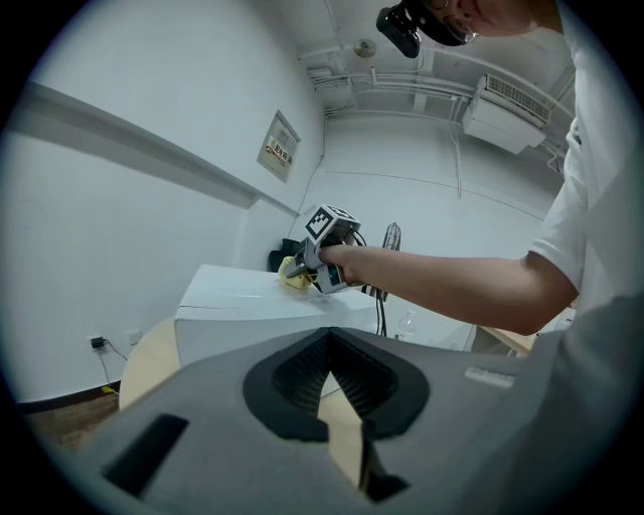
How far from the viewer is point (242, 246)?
48.72 inches

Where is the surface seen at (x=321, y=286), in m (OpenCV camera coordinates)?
(-0.007, 0.055, 0.279)

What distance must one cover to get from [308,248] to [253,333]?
17.2 centimetres

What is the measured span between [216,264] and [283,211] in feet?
2.753

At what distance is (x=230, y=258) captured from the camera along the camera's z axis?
3.868ft

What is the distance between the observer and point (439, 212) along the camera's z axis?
1422mm

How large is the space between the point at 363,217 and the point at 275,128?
1.280m

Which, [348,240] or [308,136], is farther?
[308,136]

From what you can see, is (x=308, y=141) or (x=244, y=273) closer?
(x=244, y=273)

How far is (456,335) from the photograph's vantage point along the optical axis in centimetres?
125.7

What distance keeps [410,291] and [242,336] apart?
0.243m

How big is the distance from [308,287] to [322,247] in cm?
16.4

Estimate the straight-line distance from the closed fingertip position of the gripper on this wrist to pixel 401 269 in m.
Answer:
0.143

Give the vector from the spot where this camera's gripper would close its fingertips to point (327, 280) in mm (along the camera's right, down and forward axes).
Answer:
(-4, -11, 158)

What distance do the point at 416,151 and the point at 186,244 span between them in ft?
8.107

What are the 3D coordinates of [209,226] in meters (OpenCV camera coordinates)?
(-0.837, -0.215, 0.940)

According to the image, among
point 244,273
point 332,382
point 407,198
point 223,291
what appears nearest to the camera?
point 223,291

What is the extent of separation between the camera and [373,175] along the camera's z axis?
1.646m

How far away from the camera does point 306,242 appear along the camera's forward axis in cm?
29.4

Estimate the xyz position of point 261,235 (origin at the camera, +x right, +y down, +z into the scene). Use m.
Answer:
(-0.596, -0.191, 1.345)

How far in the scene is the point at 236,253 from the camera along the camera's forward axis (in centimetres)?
123.1

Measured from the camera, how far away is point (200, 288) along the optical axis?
0.738 ft

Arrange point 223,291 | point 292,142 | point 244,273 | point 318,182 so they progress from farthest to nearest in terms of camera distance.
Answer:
point 318,182, point 292,142, point 244,273, point 223,291

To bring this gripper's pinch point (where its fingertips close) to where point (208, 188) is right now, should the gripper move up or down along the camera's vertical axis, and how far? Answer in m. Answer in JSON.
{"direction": "up", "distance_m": 0.526}

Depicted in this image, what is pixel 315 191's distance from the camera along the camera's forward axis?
1858mm

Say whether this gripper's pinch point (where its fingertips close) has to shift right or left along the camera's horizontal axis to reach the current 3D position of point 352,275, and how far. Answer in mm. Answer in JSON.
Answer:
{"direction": "right", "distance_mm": 39}

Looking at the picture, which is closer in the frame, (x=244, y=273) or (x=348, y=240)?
(x=348, y=240)
